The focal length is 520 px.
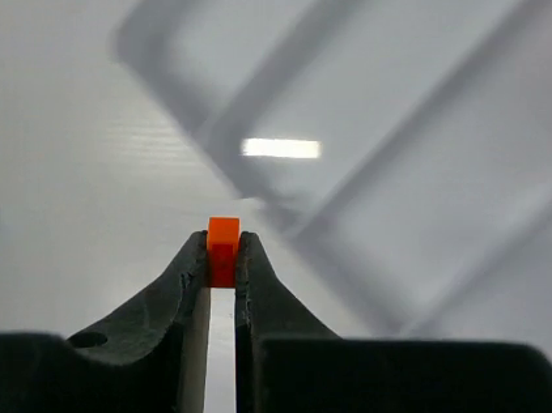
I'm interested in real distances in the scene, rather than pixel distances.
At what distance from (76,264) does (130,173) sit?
8.5 cm

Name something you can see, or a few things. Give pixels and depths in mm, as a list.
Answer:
- white tray (168, 66): 349 mm
- tiny orange lego (224, 235): 135 mm

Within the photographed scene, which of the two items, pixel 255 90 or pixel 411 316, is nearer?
pixel 411 316

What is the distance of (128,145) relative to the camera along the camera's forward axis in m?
0.364

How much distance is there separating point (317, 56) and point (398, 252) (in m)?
0.127

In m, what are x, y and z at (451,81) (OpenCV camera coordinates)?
(0.098, -0.070, 0.289)

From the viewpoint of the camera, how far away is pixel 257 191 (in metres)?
0.326

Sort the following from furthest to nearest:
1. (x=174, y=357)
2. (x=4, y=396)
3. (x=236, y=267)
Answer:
(x=236, y=267)
(x=174, y=357)
(x=4, y=396)

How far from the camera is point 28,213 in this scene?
398 mm

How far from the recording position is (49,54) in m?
0.382

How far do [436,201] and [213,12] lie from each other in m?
0.187

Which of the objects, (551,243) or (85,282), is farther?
(85,282)

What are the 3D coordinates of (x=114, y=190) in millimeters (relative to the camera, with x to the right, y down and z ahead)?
(-119, -12, 370)

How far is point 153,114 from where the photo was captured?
0.356 metres

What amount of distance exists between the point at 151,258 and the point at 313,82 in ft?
0.545

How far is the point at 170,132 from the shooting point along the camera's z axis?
1.157ft

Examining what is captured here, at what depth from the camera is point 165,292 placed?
97 millimetres

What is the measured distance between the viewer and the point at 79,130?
0.377 m
